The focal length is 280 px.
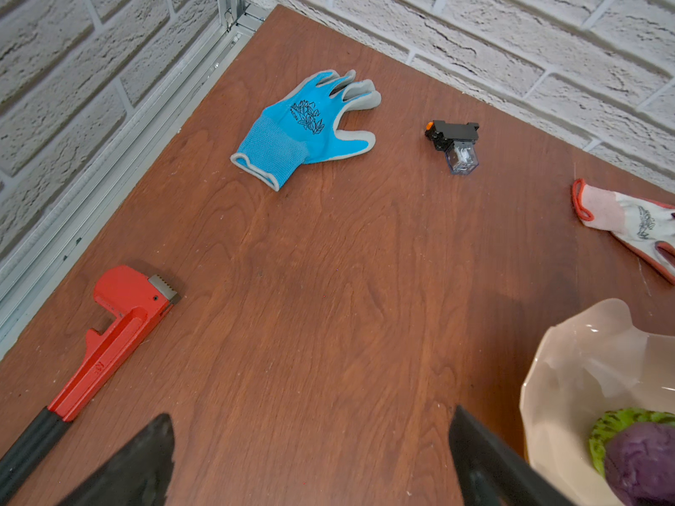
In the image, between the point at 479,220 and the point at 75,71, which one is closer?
the point at 75,71

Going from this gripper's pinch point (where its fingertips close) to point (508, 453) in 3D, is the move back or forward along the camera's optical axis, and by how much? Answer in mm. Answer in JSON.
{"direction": "back", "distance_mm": 19}

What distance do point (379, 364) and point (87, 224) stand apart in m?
0.340

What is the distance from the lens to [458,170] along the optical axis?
0.405m

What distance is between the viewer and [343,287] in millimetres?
300

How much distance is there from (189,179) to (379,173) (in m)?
0.229

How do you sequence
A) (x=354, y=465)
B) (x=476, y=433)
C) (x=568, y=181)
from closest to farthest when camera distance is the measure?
1. (x=476, y=433)
2. (x=354, y=465)
3. (x=568, y=181)

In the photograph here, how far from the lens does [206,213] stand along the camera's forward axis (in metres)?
0.291

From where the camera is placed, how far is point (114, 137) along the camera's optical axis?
332mm

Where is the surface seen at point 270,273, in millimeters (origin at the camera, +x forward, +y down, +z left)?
(285, 20, 70)

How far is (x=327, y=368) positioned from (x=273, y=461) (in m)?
0.082

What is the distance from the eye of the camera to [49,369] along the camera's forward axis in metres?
0.208

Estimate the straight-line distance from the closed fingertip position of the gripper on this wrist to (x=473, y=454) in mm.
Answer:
47

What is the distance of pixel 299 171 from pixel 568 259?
368mm

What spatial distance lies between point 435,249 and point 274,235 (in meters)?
0.191

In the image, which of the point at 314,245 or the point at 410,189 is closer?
the point at 314,245

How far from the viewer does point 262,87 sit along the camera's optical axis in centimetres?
37.9

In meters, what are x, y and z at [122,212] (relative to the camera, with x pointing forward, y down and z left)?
(0.269, -0.038, 0.217)

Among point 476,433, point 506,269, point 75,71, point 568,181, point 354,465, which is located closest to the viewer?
point 476,433

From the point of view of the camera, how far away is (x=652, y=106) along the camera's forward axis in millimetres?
449

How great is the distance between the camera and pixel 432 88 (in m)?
0.471

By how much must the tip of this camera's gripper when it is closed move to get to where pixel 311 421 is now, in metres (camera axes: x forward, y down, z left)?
(0.151, 0.086, 0.016)

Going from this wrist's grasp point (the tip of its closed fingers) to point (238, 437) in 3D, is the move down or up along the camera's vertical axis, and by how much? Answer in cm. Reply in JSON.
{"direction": "down", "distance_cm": 9.0}

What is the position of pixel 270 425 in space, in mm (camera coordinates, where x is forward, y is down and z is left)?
(235, 138, 58)

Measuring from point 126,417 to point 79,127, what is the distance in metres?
0.284

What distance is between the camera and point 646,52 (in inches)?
15.93
